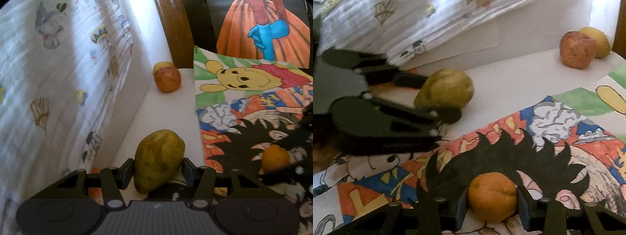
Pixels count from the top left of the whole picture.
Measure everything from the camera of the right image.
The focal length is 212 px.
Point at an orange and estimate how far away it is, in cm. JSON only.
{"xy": [492, 196], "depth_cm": 13.1}
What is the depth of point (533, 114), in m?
0.24
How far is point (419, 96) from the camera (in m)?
0.22
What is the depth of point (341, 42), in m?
0.17
